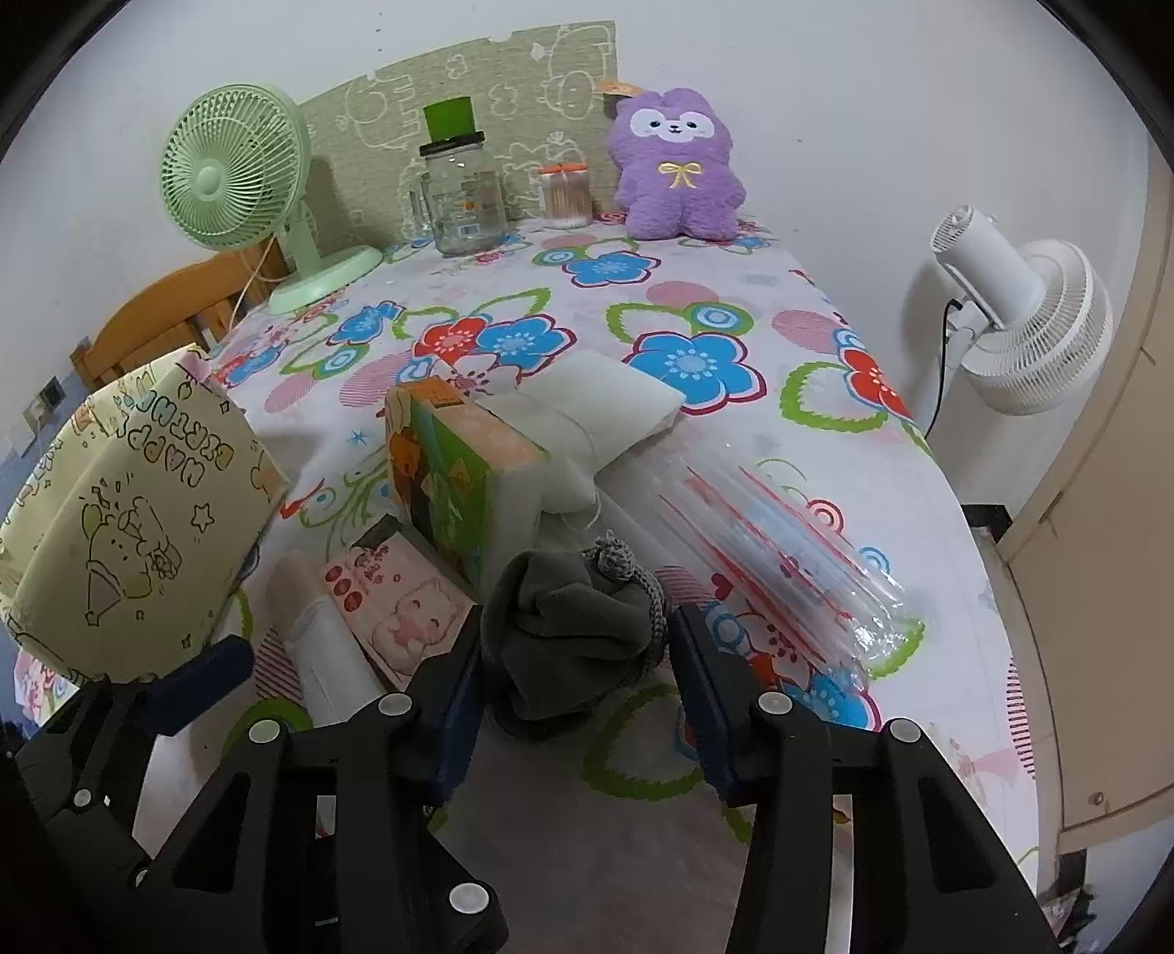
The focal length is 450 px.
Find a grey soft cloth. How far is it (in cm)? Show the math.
Location: (564, 634)
Endpoints: (481, 643), (649, 643)
Size in the image = 649 − 481 = 168 px
Actual size ≈ 3.7 cm
Distance = focal length × actual size ÷ size in the image = 450 × 3.7 ÷ 168 = 9.9 cm
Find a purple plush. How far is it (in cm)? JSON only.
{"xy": [670, 147], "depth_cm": 35.1}
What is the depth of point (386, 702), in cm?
7.5
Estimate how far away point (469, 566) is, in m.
0.150
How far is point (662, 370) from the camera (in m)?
0.240
